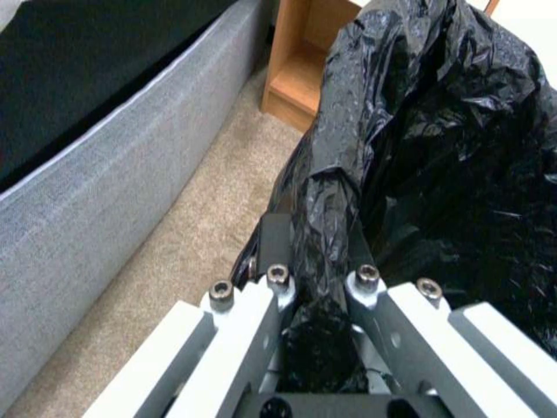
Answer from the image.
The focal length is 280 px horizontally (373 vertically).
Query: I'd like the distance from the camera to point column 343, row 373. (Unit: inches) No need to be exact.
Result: From where the picture was taken, point column 343, row 373 is about 4 in away.
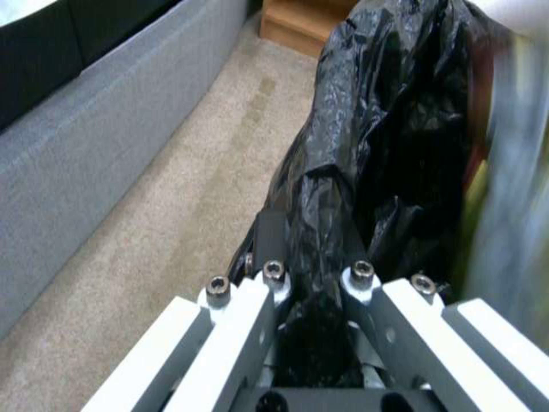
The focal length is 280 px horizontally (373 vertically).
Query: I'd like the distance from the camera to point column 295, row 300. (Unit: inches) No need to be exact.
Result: From where the picture was taken, point column 295, row 300 is about 4 in away.
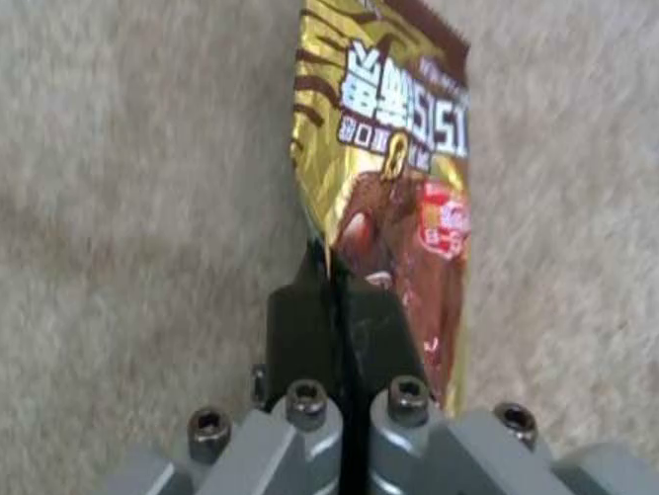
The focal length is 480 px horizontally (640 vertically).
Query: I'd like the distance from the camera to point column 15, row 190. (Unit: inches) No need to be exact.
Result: From where the picture was taken, point column 15, row 190 is about 6 in away.
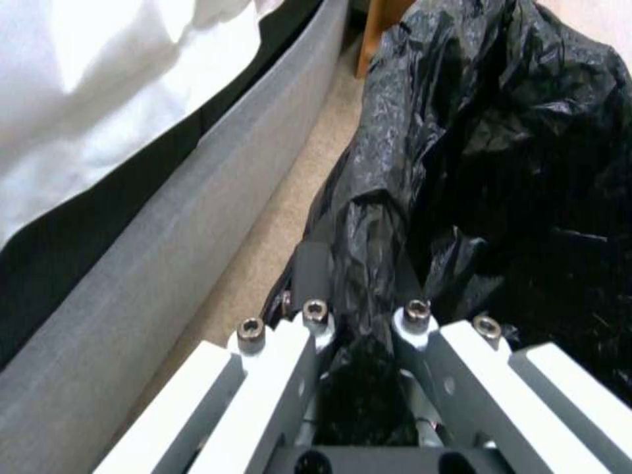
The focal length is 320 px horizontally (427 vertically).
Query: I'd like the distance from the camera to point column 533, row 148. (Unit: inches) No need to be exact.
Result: From where the picture was taken, point column 533, row 148 is about 7 in away.
